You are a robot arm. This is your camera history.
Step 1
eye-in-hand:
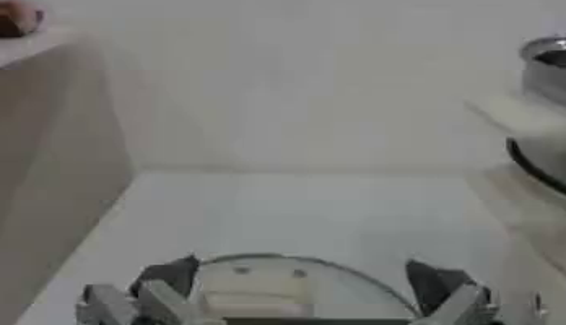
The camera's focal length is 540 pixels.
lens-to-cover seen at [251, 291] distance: 18.1 in
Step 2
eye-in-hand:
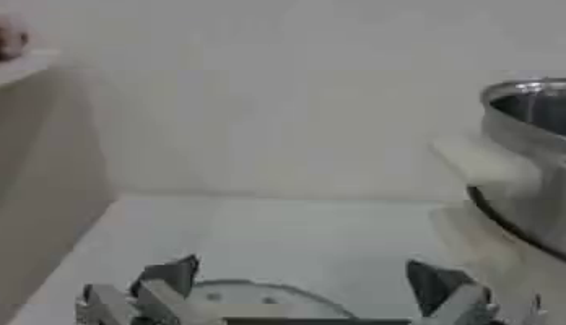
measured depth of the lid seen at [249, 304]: 20.1 in
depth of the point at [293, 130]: 29.4 in
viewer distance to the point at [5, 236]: 32.6 in
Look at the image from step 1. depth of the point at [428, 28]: 26.8 in
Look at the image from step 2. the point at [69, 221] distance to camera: 32.1 in
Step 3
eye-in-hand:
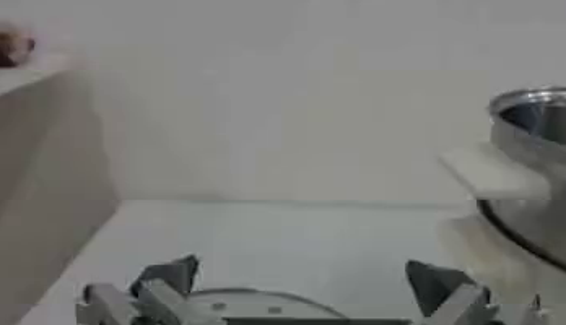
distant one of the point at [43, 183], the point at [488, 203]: the point at [43, 183]
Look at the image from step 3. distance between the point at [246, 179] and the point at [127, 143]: 7.0 in
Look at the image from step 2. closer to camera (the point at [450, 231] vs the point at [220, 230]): the point at [450, 231]
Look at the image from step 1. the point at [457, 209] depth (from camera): 25.1 in
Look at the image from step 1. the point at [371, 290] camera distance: 19.4 in
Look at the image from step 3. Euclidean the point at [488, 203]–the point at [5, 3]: 26.2 in
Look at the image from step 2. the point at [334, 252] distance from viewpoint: 24.7 in
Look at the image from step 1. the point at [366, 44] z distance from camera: 27.3 in
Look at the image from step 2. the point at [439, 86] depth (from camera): 28.1 in
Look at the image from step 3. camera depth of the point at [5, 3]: 28.3 in
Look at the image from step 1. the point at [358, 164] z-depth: 29.3 in
